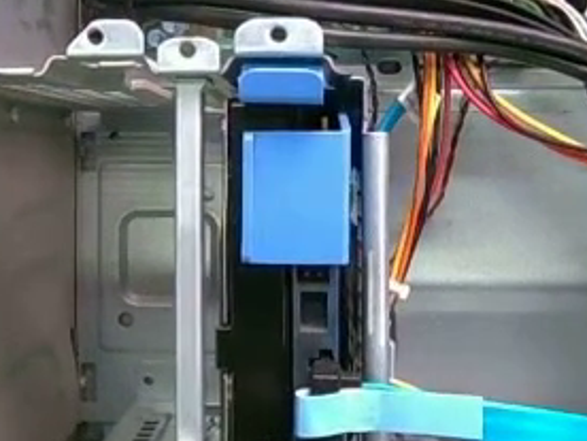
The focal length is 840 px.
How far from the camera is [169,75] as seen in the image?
0.165 m

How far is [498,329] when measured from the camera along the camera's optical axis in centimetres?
32.5

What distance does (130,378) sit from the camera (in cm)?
32.4

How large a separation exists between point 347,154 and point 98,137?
175mm

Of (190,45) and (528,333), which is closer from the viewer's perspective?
(190,45)

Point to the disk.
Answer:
(296, 271)

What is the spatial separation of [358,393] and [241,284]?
3.1 centimetres

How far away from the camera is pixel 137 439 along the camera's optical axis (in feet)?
0.938

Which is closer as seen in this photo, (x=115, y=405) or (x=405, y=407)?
(x=405, y=407)

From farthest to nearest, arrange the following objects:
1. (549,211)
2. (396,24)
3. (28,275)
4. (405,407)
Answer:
(549,211), (28,275), (396,24), (405,407)

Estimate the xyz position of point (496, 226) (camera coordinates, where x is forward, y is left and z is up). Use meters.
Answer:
(0.323, -0.077, -0.002)

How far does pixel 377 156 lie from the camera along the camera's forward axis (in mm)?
175

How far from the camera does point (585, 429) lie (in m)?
0.165

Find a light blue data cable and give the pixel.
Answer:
[454,425]

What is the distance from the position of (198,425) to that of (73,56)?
3.07 inches

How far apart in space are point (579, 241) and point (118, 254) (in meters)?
0.176

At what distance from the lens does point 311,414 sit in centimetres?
16.1

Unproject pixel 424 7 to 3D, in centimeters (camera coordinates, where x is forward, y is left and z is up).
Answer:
(23.6, -3.7, 6.1)

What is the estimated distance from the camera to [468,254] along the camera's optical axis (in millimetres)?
323
